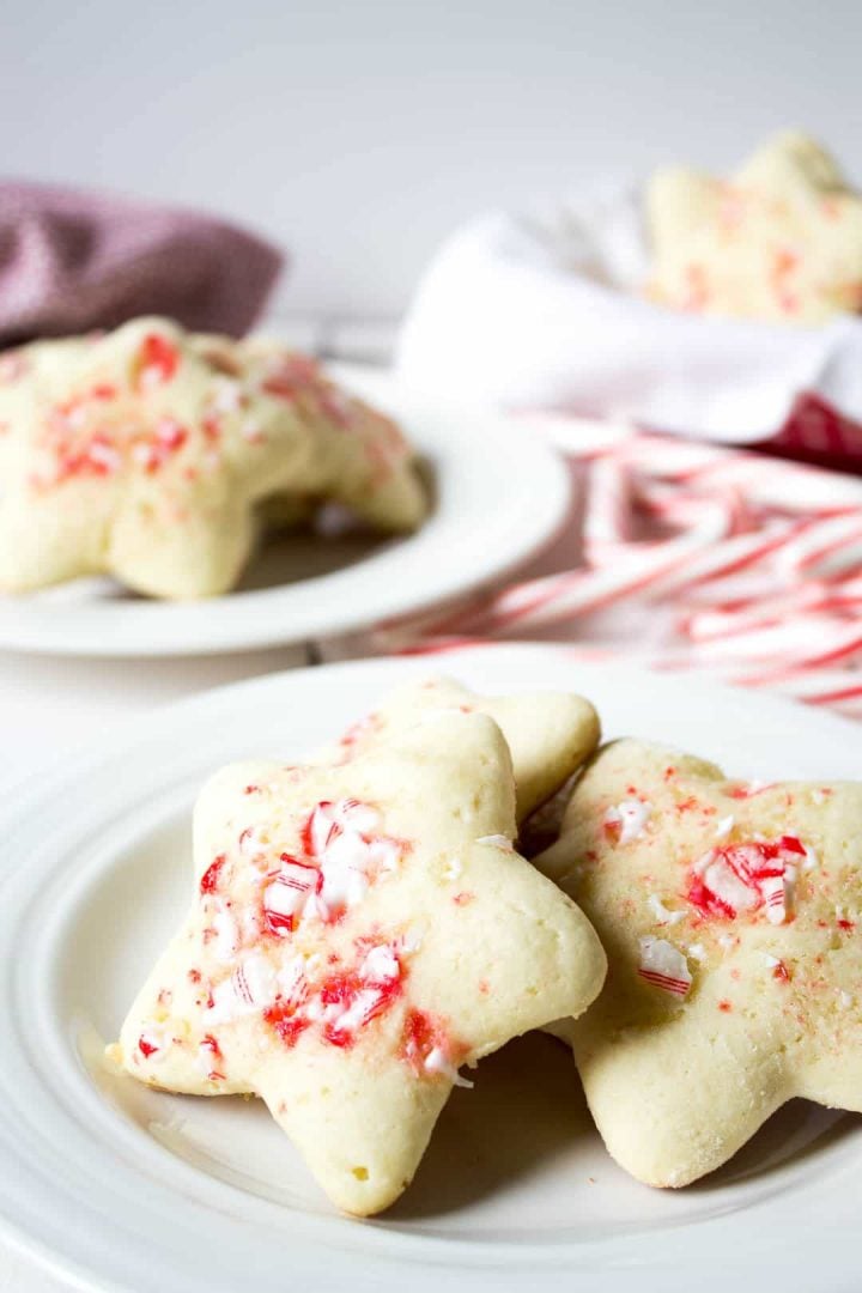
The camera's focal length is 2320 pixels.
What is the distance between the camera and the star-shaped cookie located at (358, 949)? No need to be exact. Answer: 341 mm
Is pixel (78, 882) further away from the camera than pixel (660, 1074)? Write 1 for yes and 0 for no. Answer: 1
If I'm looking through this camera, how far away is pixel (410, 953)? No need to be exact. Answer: 338 mm
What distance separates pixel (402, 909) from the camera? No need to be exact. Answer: 342 mm
